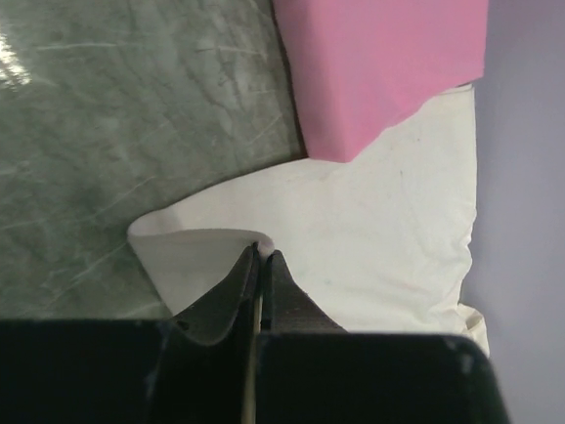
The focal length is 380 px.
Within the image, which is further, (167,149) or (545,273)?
(545,273)

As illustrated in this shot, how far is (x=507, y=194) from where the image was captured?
1.450 feet

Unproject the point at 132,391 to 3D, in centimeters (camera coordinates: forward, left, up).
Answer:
(3.1, 1.2, -1.5)

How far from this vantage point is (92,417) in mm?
29

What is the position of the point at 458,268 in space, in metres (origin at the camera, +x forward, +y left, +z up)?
(0.495, -0.229, -0.073)

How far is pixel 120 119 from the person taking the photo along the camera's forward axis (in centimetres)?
18.1

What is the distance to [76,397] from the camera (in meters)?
0.030

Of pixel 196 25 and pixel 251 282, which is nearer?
pixel 251 282

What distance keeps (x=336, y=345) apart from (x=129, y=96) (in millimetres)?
179

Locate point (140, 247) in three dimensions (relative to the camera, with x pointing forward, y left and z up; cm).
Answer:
(19.8, 7.4, -1.9)

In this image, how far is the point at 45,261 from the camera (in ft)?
0.585

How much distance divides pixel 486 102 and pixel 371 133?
0.234 metres

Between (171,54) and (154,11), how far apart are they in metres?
0.020

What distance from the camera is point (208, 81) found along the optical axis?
20.4 cm

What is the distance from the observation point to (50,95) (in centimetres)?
15.9

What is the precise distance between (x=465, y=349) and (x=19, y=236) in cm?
18.9

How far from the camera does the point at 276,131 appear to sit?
0.245m

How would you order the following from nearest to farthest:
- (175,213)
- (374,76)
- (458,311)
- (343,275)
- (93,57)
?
(93,57) → (175,213) → (374,76) → (343,275) → (458,311)

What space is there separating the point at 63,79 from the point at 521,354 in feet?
2.181

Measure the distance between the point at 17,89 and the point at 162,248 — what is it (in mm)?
91

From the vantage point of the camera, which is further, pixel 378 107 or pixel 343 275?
pixel 343 275

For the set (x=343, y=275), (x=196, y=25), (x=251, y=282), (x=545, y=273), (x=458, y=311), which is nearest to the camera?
(x=251, y=282)

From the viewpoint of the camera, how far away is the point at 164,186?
0.206m
